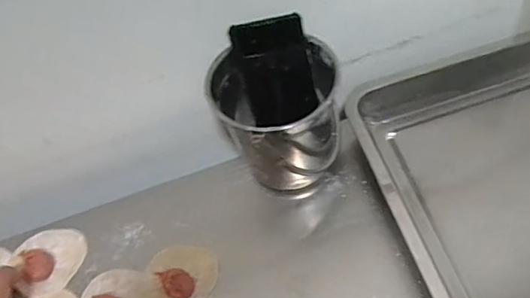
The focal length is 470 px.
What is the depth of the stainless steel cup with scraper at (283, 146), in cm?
52.5
